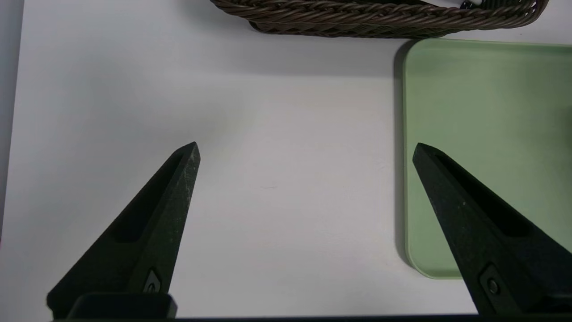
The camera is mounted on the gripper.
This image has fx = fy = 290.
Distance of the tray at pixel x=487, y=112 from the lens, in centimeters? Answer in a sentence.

From the lens, the tray at pixel x=487, y=112 is about 33.5 centimeters away.

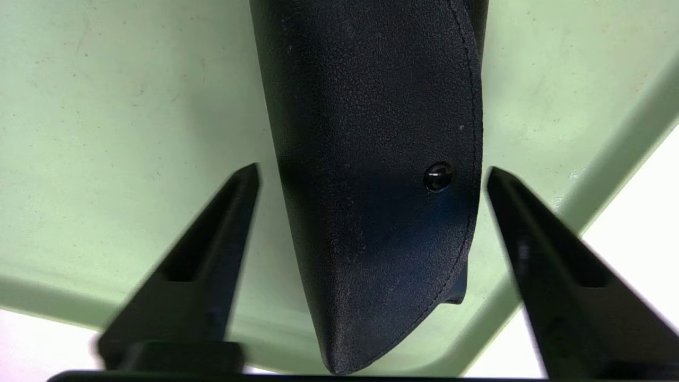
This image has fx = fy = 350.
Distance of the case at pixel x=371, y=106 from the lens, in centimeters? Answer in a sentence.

From the lens, the case at pixel x=371, y=106 is about 9.4 centimeters away.

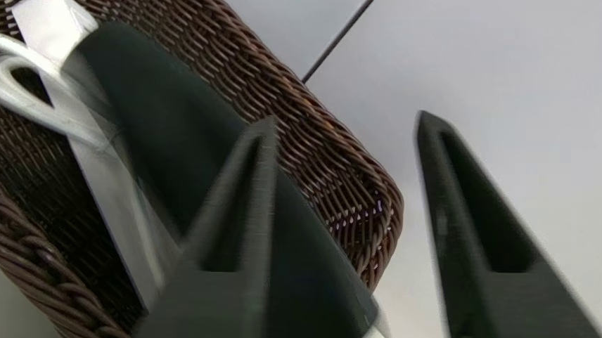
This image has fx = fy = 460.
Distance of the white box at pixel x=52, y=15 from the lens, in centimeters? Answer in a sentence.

From the lens, the white box at pixel x=52, y=15 is about 27.5 centimeters away.

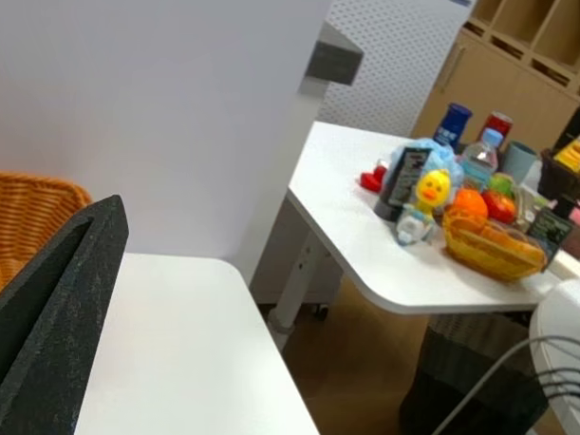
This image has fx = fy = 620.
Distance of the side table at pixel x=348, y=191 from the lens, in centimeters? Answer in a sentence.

From the lens, the side table at pixel x=348, y=191 is about 107.5 centimeters away.

